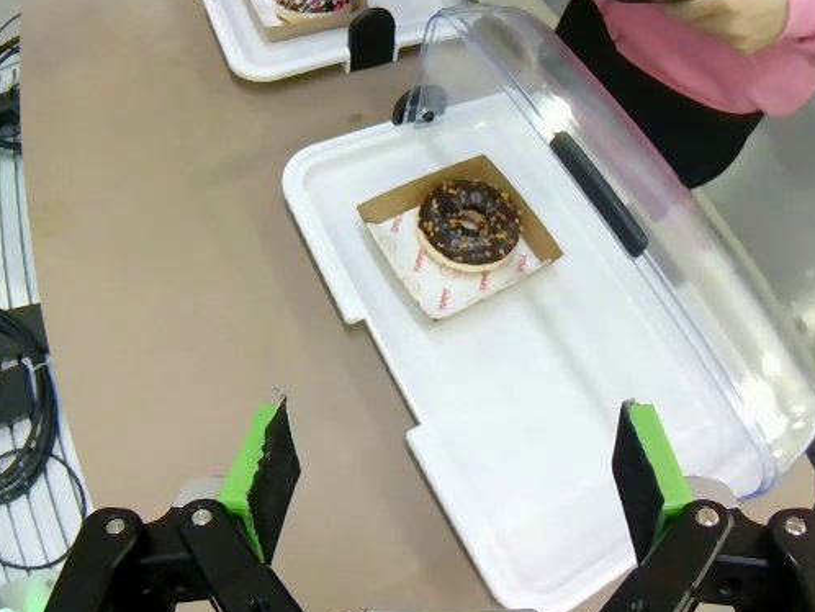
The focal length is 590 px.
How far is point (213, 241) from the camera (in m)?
0.510
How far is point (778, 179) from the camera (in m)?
2.061
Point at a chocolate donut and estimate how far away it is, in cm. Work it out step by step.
Location: (468, 223)
Endpoints: (418, 225), (519, 225)
Size in the image = 519 - 418 = 101 px
Real size ≈ 9.1 cm
Depth = focal length × real size / size in the image = 590 × 9.1 / 101 = 53.2 cm
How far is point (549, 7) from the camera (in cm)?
227.5
